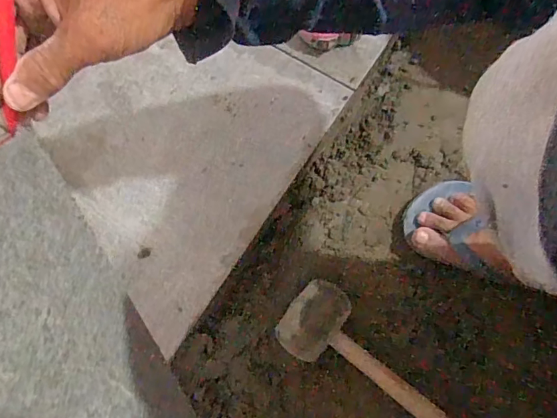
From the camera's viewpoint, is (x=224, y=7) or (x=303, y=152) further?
(x=303, y=152)

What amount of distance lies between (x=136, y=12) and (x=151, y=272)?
1.076 feet

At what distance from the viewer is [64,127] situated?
1.947 feet

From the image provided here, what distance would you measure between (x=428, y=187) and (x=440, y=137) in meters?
0.075

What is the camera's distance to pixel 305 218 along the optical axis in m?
0.582

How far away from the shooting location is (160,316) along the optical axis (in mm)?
520

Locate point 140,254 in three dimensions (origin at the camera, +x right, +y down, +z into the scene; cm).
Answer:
(-16.3, 5.4, 54.1)

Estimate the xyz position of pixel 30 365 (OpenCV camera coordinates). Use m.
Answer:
(-0.136, 0.086, 0.250)

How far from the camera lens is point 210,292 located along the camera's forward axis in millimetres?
526

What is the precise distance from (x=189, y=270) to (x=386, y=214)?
0.263 meters

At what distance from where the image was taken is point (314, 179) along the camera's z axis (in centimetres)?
58.3

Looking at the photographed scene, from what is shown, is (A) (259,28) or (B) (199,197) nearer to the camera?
(A) (259,28)

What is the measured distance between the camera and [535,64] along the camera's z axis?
18.6 centimetres

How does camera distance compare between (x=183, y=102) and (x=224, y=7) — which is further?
(x=183, y=102)

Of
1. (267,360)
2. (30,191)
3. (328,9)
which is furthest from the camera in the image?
(267,360)

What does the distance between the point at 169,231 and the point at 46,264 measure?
0.859 feet

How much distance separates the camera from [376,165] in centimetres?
61.5

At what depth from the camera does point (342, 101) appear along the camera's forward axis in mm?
593

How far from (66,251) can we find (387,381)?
1.262 feet

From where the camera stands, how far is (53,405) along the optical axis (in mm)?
257

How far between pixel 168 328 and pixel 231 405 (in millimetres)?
123

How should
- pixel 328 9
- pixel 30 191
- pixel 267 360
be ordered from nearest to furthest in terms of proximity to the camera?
pixel 30 191 → pixel 328 9 → pixel 267 360

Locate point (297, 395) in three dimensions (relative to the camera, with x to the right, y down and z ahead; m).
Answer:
(0.023, 0.228, 0.554)
